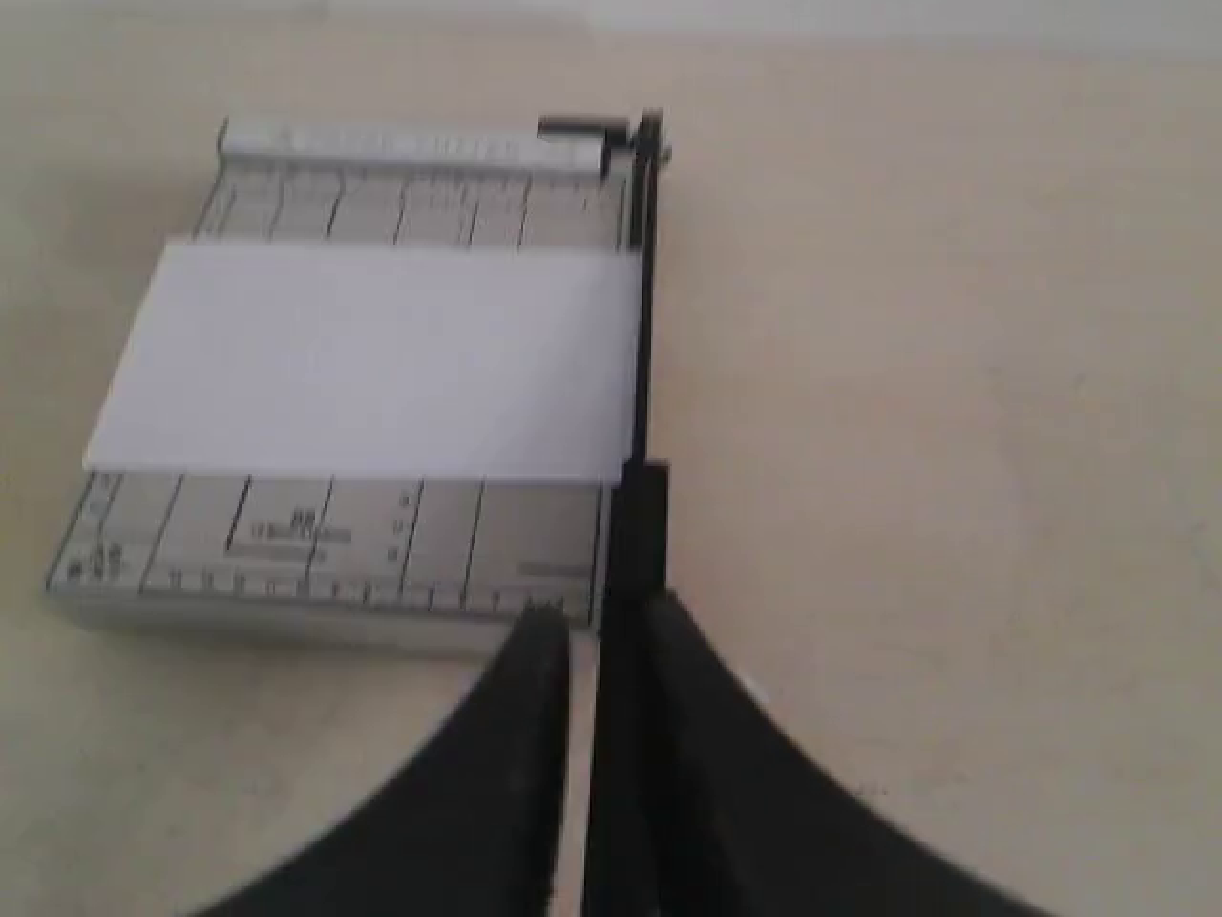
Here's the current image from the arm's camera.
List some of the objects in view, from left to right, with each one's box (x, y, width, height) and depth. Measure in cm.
- gray paper cutter: [48, 122, 584, 529], 30.5 cm
- white paper sheet: [84, 241, 556, 240], 35.3 cm

